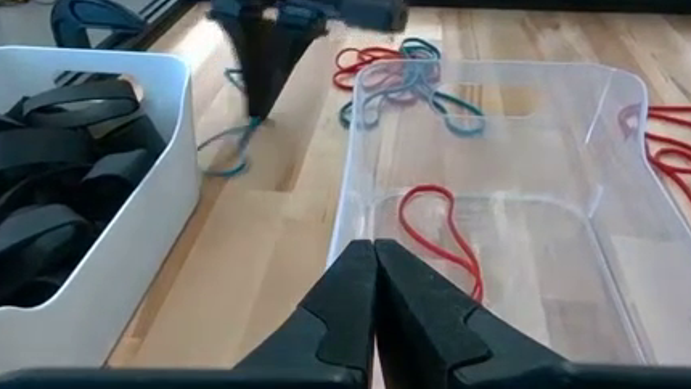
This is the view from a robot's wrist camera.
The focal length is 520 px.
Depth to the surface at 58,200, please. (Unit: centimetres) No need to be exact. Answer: Around 24cm.
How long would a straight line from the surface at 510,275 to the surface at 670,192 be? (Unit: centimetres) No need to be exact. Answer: Best guess: 13cm.
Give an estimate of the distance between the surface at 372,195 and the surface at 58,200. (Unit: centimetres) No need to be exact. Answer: That's roughly 17cm.
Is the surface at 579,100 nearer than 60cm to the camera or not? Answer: yes
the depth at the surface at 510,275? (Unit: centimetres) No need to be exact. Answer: 26cm.
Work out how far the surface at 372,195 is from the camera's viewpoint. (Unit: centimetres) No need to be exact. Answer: Around 31cm.
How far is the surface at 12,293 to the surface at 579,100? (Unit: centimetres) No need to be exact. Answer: Just about 27cm.
